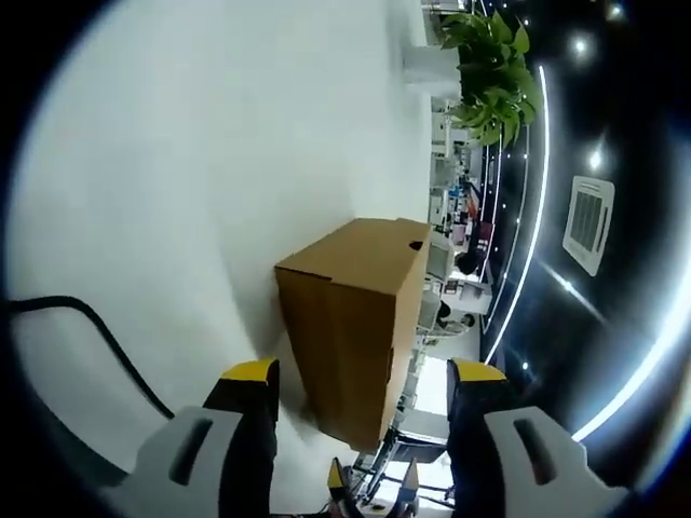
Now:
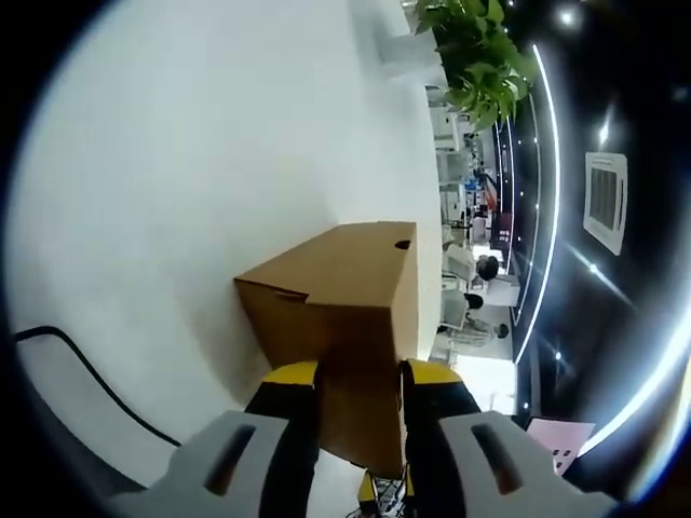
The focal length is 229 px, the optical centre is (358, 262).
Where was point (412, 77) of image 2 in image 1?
[427, 86]
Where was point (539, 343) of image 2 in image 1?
[506, 352]
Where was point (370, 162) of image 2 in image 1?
[385, 164]
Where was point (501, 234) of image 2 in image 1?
[479, 243]
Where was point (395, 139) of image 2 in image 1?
[404, 144]
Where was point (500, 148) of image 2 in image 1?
[488, 159]
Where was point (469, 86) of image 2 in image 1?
[480, 105]
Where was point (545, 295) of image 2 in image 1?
[517, 306]
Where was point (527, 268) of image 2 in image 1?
[501, 278]
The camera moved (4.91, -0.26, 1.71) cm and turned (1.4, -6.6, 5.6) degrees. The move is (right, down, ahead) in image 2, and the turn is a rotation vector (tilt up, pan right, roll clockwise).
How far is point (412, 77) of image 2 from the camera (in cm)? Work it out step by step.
Same point in image 1: (427, 86)
Lens distortion: too large to triangulate
Estimated depth ≈ 35.6 cm
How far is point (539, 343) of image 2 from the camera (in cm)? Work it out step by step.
Same point in image 1: (506, 352)
Lens distortion: too large to triangulate
Estimated depth ≈ 366.4 cm
